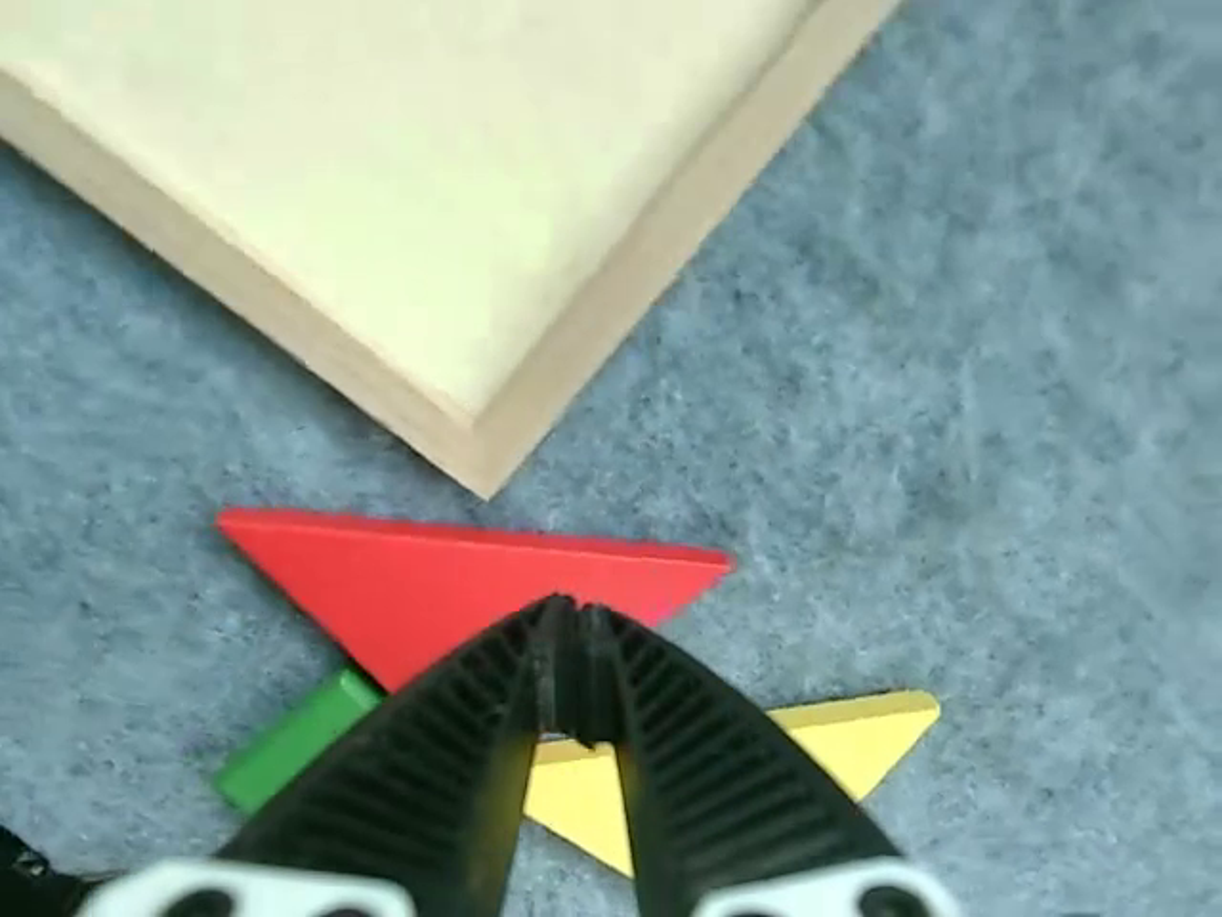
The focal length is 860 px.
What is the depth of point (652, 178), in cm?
15.0
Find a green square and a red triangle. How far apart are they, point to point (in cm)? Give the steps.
Green square: at (289, 751), depth ≈ 17.0 cm
Red triangle: at (442, 575), depth ≈ 16.1 cm
Gap across the image ≈ 4.8 cm
Depth gap = 17.0 − 16.1 = 0.9 cm
Distance = √(gap across the image² + depth gap²) = √(4.8² + 0.9²) = 4.9 cm
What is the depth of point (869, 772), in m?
0.178
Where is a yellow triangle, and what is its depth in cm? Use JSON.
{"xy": [850, 742], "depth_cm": 17.5}
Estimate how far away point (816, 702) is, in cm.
18.2
